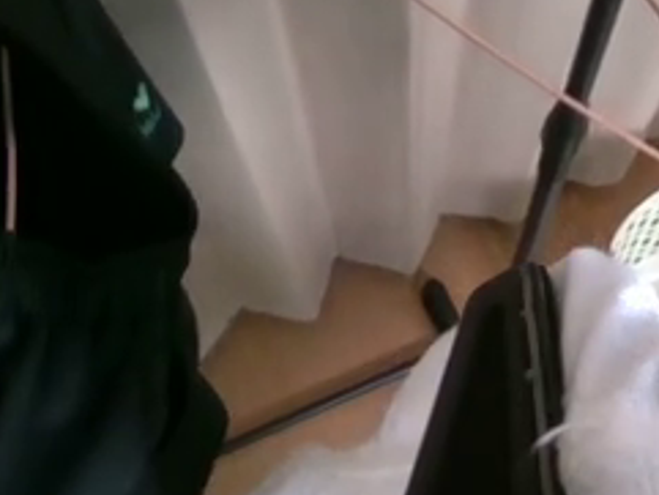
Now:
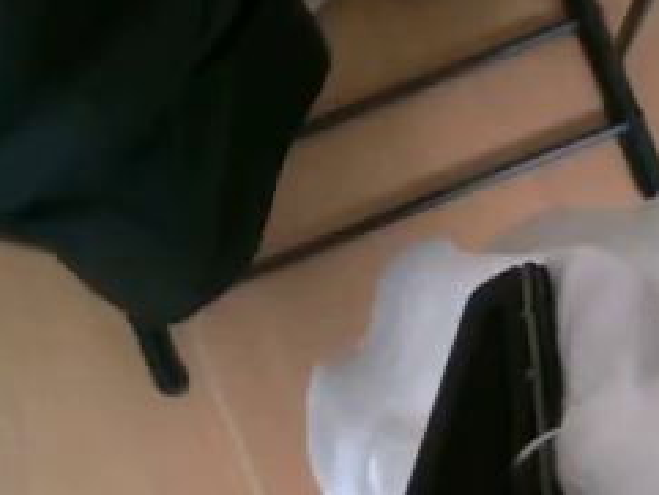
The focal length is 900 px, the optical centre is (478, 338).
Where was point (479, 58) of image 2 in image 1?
[364, 381]
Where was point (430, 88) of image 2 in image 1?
[320, 410]
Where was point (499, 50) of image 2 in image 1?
[381, 373]
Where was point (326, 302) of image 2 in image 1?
out of view
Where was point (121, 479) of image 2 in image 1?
out of view
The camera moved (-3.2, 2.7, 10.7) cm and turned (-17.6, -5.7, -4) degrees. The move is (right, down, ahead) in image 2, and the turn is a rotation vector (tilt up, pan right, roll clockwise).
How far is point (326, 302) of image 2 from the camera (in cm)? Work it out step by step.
In image 1: out of view, so can't triangulate
Depth by eye ≈ 132.1 cm
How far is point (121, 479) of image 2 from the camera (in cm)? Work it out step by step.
In image 1: out of view, so can't triangulate
Depth by eye ≈ 130.3 cm
